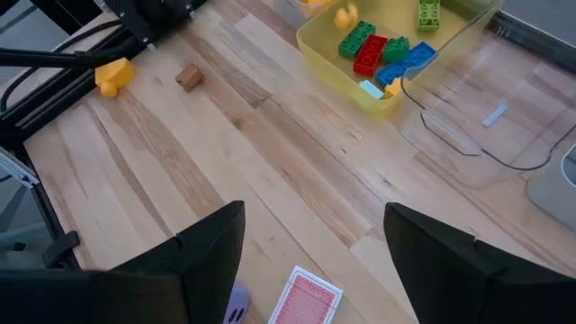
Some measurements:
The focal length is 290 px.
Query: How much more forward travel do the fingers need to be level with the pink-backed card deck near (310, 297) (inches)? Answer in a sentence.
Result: For the fingertips to be even with the pink-backed card deck near (310, 297), the arm must advance 7.2 in.
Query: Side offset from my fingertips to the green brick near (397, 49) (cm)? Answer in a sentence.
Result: I need to move sideways to line up with the green brick near (397, 49), and the move is 15.6 cm to the right.
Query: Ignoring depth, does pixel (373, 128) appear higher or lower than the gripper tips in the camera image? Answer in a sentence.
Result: Pixel (373, 128) is higher in the camera image.
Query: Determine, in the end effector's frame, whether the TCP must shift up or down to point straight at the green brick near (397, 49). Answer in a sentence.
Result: In the end effector's frame, the vertical direction toward the green brick near (397, 49) is up.
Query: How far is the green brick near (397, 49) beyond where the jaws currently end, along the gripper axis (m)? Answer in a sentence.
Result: Along where the gripper points, the separation between its tips and the green brick near (397, 49) is 0.386 m.
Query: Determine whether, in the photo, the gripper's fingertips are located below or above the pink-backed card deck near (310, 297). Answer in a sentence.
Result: The gripper's fingertips appear above the pink-backed card deck near (310, 297) in the photo.
